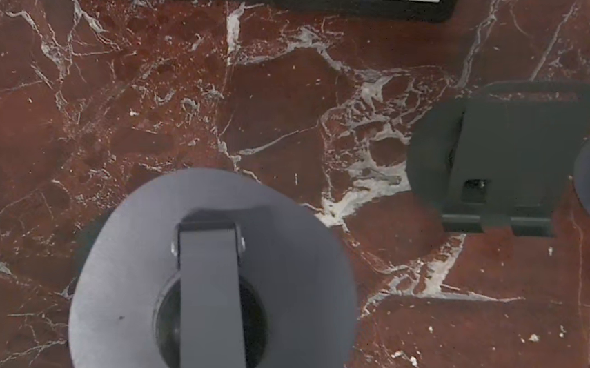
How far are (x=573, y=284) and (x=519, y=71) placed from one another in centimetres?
13.6

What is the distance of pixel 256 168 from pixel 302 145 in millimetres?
37

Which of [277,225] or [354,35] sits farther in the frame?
[354,35]

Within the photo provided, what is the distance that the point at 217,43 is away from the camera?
38.0cm

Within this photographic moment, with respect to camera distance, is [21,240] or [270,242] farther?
[21,240]

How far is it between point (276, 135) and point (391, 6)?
4.54 inches

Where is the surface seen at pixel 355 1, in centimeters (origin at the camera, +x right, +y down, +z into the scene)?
(3.9, -12.1, 35.1)

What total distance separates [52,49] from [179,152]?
15.9 cm

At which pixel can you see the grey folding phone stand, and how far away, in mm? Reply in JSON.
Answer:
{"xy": [213, 314], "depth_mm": 110}

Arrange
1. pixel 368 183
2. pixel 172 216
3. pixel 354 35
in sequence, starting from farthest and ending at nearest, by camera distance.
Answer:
pixel 354 35 → pixel 368 183 → pixel 172 216

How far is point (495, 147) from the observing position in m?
0.271

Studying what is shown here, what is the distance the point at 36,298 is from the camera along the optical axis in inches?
12.93

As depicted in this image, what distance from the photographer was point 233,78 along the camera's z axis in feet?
1.212

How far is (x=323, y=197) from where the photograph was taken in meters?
0.337

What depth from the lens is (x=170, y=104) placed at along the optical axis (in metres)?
0.367

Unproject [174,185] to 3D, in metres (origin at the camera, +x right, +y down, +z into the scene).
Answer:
(-0.036, 0.000, 0.135)

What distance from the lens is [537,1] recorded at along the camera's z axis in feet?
1.208

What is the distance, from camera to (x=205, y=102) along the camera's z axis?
36.6cm
